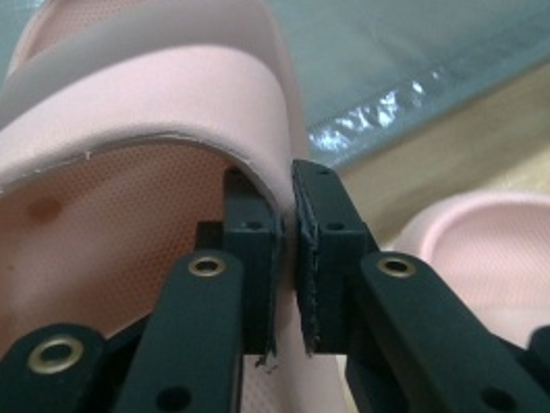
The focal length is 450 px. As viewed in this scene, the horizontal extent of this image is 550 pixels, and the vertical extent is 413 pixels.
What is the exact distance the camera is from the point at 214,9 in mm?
140

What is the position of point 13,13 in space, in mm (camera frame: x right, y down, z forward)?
(-166, -123, 274)

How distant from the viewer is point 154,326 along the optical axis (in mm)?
61

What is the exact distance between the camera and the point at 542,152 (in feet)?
0.76

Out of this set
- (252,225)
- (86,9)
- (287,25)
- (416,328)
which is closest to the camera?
(416,328)

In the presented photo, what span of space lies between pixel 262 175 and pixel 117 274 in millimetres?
77

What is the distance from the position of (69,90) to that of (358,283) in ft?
0.25

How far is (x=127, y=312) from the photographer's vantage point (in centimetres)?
14.4

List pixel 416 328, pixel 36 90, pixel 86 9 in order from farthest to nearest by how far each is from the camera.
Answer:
pixel 86 9 → pixel 36 90 → pixel 416 328

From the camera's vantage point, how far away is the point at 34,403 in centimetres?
5.1

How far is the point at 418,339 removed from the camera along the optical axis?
0.06 metres

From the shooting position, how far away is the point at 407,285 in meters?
0.07

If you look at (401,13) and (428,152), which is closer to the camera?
(428,152)

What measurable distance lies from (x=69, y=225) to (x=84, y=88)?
6.2cm

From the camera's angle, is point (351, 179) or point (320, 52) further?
point (320, 52)

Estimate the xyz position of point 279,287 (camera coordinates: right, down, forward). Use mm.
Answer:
(1, 17, 94)

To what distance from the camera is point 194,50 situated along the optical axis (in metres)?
0.11

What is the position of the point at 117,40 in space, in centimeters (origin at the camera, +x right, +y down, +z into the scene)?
(-4.2, -4.4, 11.7)

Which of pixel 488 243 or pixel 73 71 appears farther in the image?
pixel 488 243

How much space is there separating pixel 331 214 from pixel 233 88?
42 mm

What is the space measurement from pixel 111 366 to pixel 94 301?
0.289 ft

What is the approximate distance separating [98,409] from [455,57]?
265 mm

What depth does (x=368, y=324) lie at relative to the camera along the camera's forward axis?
0.07 metres
